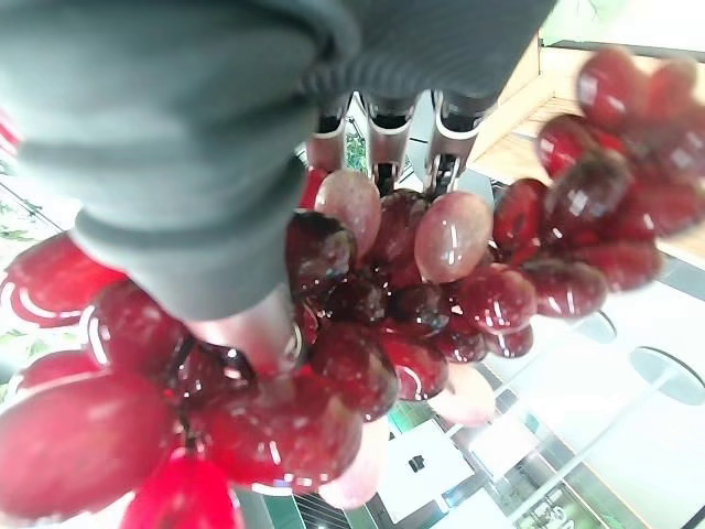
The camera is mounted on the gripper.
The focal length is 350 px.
**Pixel <542, 283> farther than pixel <391, 88> by (mm)? Reply in plain English.**
The extra depth of pixel <542, 283> over pixel <391, 88> is 40 mm.

**From where this photo was taken, how far away is pixel <207, 411> (mm)? Reply in plain English.**
The range from the camera to pixel <207, 411> is 76 mm.

**What distance is pixel <49, 405> from the camera at (mm)? Reply in plain English.**
Judging by eye, pixel <49, 405> is 63 mm from the camera.

**distance from camera to pixel <243, 461> (mm)? Reply in plain English.**
The camera sees pixel <243, 461> at a depth of 74 mm.

**does the camera sit more than 40 mm from pixel <91, 498>
(yes/no)**
Yes

**distance camera pixel <93, 268>
I need it in mm. Reply in plain English.**
Pixel <93, 268> lies at roughly 80 mm from the camera.

